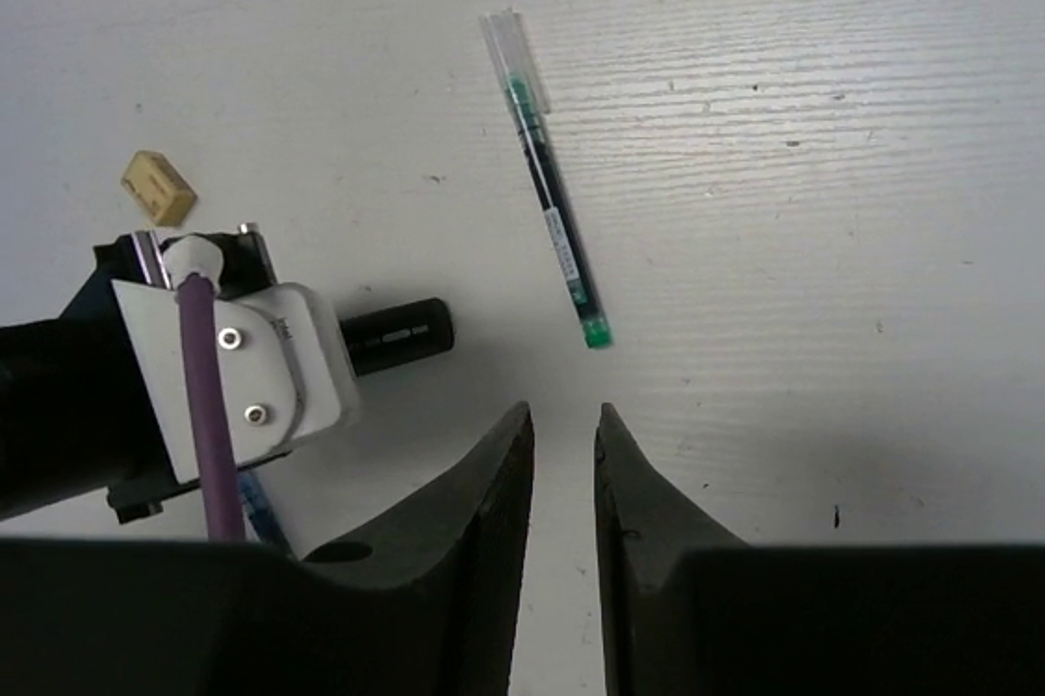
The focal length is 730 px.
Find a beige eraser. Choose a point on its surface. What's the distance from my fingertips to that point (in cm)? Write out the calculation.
Where the fingertips would meet: pixel (563, 418), depth ≈ 14.9 cm
Beige eraser: pixel (154, 182), depth ≈ 35.6 cm
Forward = object depth − fingertip depth = 35.6 − 14.9 = 20.7 cm
Right of the fingertips ≈ -21.1 cm
Down from the fingertips ≈ -9.3 cm
Straight-line distance = √(forward² + right² + down²) = √(20.7² + (-21.1)² + (-9.3)²) = 31.0 cm
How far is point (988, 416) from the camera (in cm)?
25.5
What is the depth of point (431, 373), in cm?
33.0
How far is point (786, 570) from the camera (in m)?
0.033
